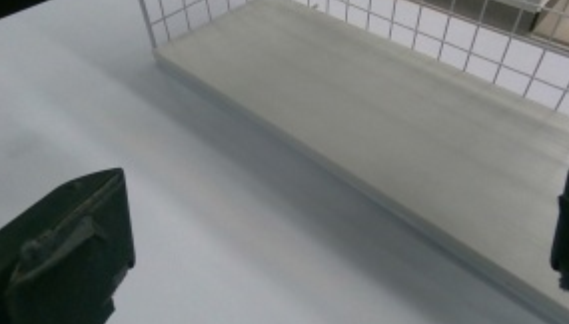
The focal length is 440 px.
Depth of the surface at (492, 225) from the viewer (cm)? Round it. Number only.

25

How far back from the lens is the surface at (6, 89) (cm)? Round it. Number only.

39

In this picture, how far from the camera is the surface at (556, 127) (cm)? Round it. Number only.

31

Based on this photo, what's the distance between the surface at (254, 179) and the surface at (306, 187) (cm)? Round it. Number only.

4

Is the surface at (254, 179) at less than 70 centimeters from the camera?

Yes

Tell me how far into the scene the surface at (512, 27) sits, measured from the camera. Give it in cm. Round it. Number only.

160

